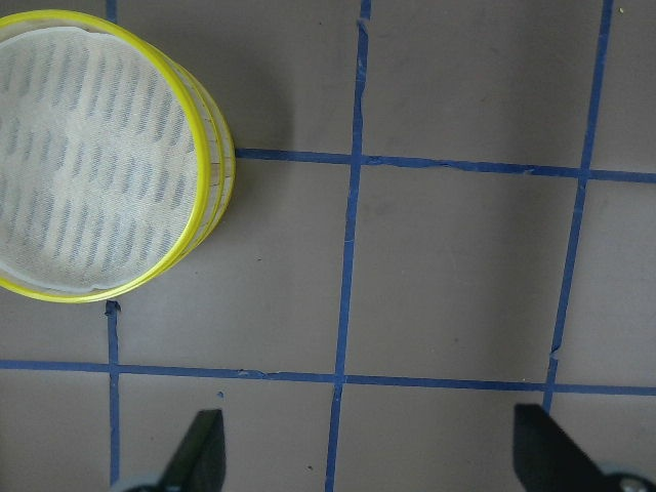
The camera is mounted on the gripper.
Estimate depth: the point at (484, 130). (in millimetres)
475 mm.
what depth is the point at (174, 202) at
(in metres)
0.390 m.
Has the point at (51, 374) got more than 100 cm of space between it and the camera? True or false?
False.
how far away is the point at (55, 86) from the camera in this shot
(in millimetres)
370 mm.
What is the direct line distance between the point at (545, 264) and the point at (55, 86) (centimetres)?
48.2 cm.
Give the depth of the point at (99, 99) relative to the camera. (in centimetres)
37.5 cm.
